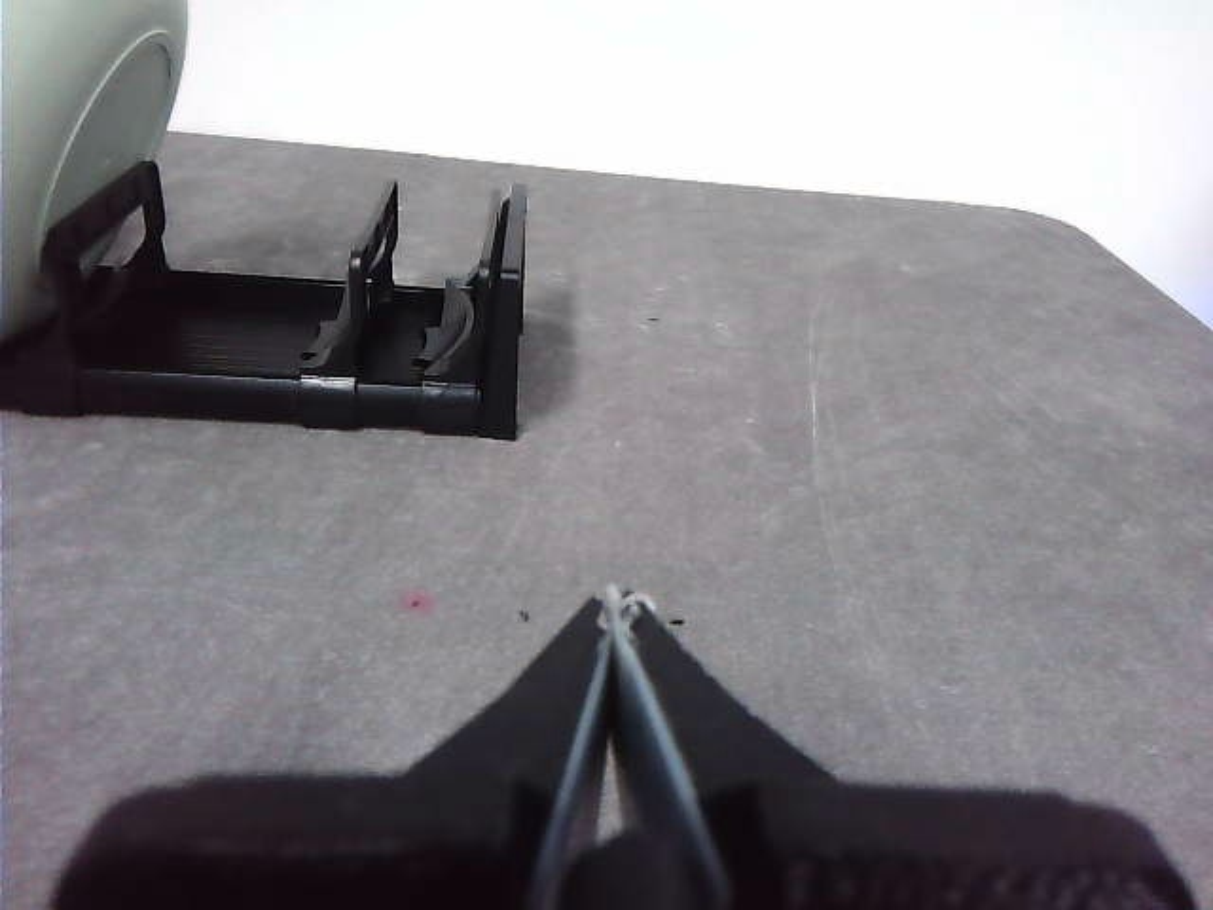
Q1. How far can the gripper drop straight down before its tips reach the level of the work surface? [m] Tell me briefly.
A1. The drop is 0.114m.

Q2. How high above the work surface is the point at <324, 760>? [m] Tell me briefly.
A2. It's 0.000m up.

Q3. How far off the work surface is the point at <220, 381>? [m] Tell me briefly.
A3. Its height is 0.018m.

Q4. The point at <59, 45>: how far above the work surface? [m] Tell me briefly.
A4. It's 0.146m up.

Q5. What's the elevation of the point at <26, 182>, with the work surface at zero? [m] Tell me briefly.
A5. Its height is 0.104m.

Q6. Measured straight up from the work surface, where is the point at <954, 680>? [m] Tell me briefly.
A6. It's 0.000m up.

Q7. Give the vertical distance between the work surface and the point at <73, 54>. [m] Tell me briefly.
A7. Its height is 0.143m.

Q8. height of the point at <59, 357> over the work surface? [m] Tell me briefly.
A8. It's 0.025m up.

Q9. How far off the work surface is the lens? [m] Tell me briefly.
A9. It's 0.210m up.

